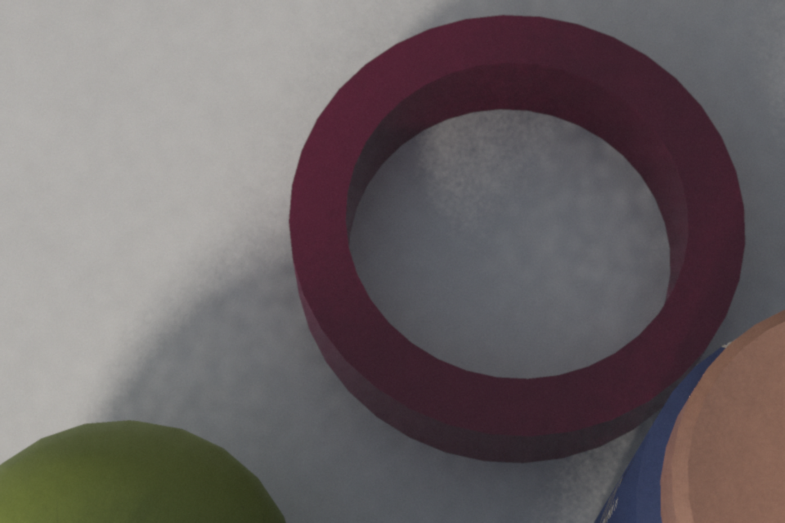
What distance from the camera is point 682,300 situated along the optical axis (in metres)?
0.333

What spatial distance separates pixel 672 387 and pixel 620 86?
0.071 meters

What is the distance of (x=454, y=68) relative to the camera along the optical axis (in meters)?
0.354

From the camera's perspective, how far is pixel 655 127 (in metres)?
0.348

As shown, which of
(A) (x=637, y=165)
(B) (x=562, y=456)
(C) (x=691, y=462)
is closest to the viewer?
(C) (x=691, y=462)

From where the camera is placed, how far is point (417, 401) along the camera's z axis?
1.067 ft

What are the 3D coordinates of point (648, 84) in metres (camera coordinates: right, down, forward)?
(0.059, -0.041, 0.352)

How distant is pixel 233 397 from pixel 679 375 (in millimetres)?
101

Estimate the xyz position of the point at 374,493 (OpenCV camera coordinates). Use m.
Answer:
(-0.004, 0.052, 0.343)

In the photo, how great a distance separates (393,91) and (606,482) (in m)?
0.101

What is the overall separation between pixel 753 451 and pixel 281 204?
16.6 centimetres

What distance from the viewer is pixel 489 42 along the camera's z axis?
0.356 metres

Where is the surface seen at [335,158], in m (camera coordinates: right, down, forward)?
(-0.013, -0.023, 0.346)

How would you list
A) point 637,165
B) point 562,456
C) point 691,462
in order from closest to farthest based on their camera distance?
point 691,462 < point 562,456 < point 637,165

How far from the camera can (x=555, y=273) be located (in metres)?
0.361

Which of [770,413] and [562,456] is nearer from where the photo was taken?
[770,413]

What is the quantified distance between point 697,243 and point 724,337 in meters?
0.030

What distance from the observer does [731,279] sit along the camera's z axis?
335 mm

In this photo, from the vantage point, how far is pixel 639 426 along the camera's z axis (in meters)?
0.348

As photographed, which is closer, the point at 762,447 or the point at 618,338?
the point at 762,447

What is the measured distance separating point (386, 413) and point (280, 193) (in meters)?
0.063

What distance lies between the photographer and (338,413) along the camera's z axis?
0.349 metres

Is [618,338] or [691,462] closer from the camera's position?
[691,462]
